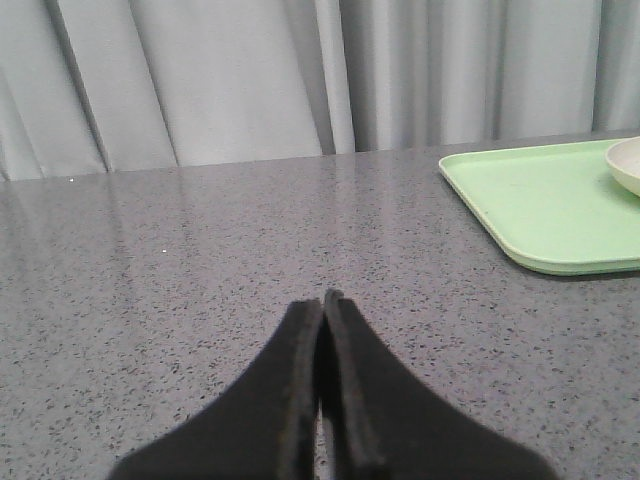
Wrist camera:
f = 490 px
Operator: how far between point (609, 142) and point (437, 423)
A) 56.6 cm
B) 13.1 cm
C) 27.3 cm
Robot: A
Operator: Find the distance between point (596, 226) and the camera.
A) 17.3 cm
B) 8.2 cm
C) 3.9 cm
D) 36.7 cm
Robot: D
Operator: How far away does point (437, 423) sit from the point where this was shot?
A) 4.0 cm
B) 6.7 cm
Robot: B
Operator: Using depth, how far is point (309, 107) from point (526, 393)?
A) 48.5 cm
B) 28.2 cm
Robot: A
